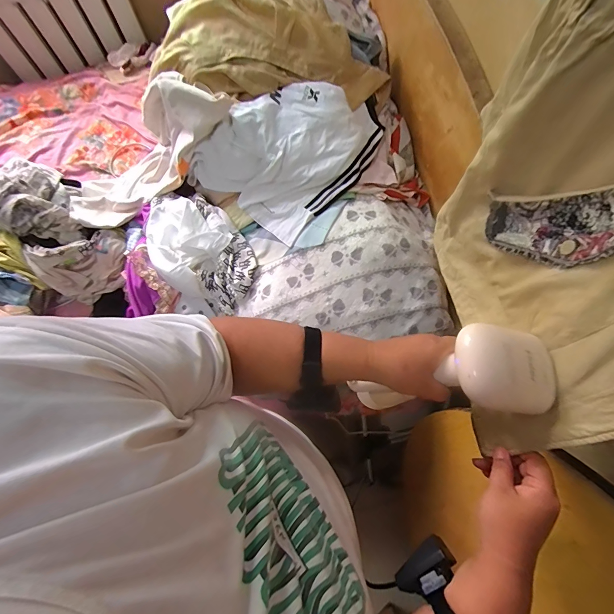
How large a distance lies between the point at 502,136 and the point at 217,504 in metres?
0.472

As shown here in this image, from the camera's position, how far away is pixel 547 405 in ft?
1.239

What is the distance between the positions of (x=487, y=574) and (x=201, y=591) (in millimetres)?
298

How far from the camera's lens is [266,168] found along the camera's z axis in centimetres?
74.8

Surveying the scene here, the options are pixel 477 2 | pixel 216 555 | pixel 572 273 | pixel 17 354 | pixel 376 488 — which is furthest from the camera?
pixel 376 488

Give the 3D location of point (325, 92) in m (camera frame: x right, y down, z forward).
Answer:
(0.040, -0.479, 0.740)

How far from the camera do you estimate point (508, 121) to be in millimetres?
373

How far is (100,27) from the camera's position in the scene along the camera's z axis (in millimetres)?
1915

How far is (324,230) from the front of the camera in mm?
737

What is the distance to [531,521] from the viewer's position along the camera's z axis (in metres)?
0.338

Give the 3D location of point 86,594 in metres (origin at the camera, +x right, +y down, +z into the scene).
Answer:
(-0.103, 0.135, 0.155)

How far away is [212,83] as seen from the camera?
72.6cm

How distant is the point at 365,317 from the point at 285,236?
25.7 cm

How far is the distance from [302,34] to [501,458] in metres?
0.894

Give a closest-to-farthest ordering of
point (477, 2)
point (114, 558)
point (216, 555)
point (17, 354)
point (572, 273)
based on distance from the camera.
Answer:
1. point (114, 558)
2. point (17, 354)
3. point (216, 555)
4. point (572, 273)
5. point (477, 2)

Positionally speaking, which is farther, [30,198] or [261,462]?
[30,198]

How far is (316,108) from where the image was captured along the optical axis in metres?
0.739

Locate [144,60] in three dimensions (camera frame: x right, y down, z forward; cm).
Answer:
(-50.7, -77.1, 103.7)

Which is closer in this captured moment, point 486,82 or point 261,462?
point 261,462

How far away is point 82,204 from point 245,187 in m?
0.427

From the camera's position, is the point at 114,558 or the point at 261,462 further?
the point at 261,462

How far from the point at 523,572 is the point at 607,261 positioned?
32.2cm

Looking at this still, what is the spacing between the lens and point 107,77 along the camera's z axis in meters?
1.021
